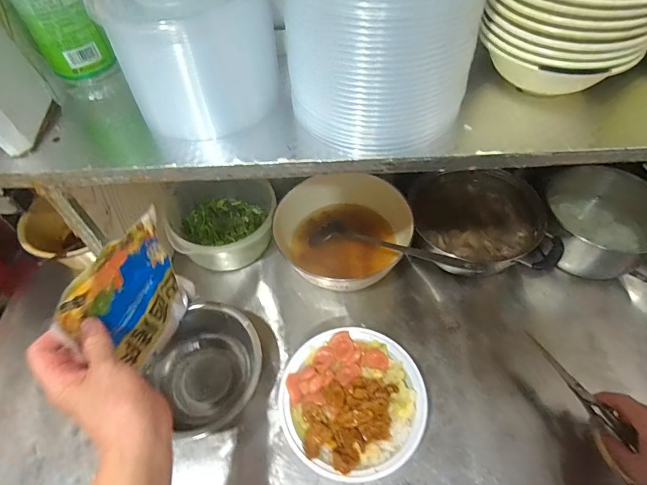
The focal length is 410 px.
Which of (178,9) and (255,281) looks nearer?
(178,9)

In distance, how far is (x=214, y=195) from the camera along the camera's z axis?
0.698 m

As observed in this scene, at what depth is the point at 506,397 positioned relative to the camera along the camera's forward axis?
0.517m

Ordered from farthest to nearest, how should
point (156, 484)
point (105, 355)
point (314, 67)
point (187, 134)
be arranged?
point (187, 134), point (314, 67), point (105, 355), point (156, 484)

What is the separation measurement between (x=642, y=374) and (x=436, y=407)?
0.273m

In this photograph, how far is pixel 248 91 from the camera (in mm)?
411

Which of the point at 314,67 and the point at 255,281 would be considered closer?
the point at 314,67

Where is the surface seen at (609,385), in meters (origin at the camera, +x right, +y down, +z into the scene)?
(0.360, 0.181, 0.513)

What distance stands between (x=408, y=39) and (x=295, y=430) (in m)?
0.418

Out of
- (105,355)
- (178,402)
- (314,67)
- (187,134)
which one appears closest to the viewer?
(105,355)

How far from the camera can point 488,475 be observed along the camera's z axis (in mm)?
471

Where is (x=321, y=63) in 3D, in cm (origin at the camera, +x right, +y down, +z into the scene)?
(-0.2, -16.3, 37.2)

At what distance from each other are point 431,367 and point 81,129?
0.522 meters

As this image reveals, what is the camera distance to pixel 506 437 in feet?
1.609

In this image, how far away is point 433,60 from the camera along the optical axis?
0.370 meters

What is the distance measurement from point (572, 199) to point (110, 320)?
690mm

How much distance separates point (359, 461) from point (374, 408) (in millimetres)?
58

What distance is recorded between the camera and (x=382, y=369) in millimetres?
497

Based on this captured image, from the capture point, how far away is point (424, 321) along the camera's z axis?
1.912 ft

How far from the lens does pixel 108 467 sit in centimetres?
28.0

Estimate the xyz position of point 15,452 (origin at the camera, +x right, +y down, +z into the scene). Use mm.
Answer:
(-374, 255, 494)

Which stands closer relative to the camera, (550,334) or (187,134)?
(187,134)

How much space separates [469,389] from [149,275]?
16.22 inches
